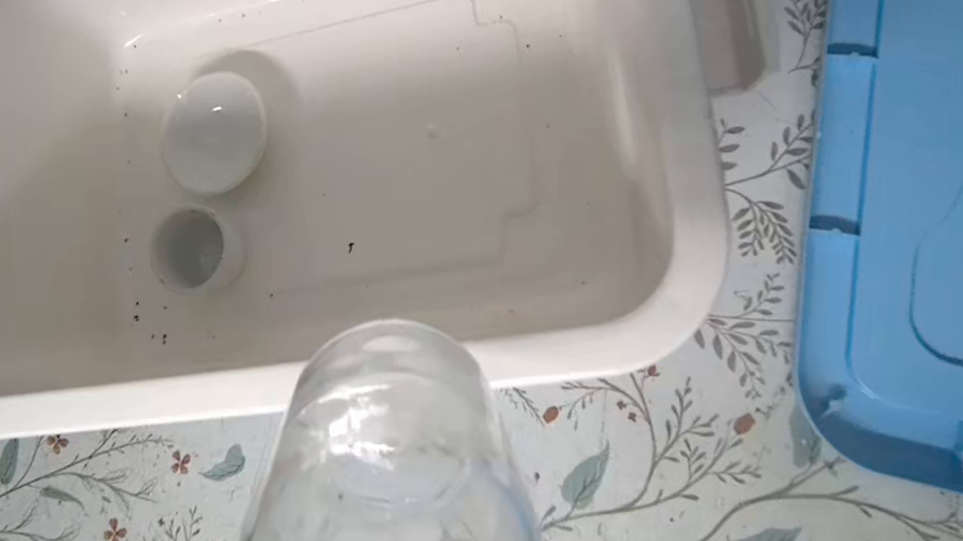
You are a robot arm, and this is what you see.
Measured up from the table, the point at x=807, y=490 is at 0.000 m.
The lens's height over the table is 0.365 m.
